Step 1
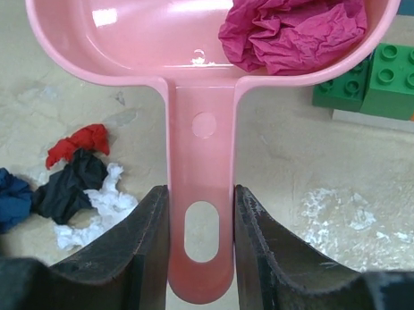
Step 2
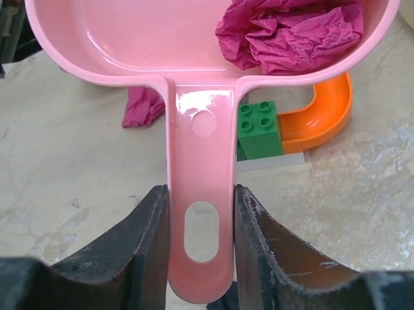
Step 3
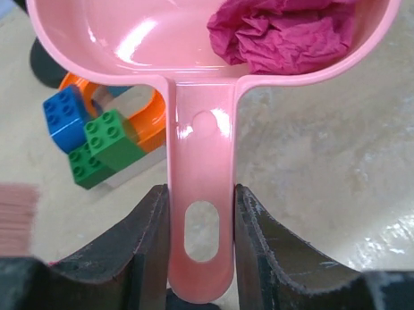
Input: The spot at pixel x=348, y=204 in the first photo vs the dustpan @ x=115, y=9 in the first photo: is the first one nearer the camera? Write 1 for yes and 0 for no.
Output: 0
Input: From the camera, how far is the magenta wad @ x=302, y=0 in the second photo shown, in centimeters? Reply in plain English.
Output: Around 13.4 cm.
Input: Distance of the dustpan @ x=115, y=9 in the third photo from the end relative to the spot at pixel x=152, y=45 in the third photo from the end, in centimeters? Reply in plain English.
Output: 2.4 cm
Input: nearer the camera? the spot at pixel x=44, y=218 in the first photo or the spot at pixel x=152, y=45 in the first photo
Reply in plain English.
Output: The spot at pixel x=152, y=45 in the first photo.
